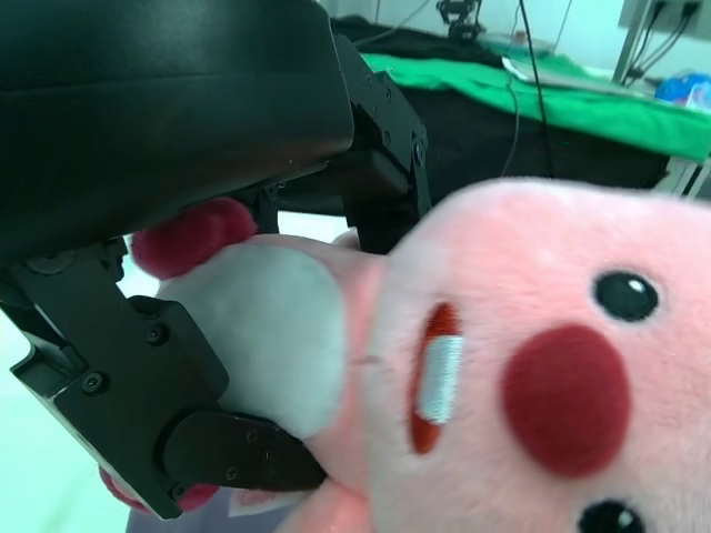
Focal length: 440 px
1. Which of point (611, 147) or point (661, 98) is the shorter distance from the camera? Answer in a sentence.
Comparing point (611, 147) with point (661, 98), the nearer to the camera is point (611, 147).
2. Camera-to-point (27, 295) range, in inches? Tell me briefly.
Point (27, 295) sits 2.6 in from the camera.
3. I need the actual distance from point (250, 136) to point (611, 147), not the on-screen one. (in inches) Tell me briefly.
Point (250, 136) and point (611, 147) sit about 32.1 in from each other.
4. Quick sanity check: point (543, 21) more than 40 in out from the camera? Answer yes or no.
yes
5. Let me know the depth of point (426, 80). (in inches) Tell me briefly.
The photo places point (426, 80) at a depth of 26.5 in.
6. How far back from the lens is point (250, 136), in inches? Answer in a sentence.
In this image, the depth of point (250, 136) is roughly 2.7 in.
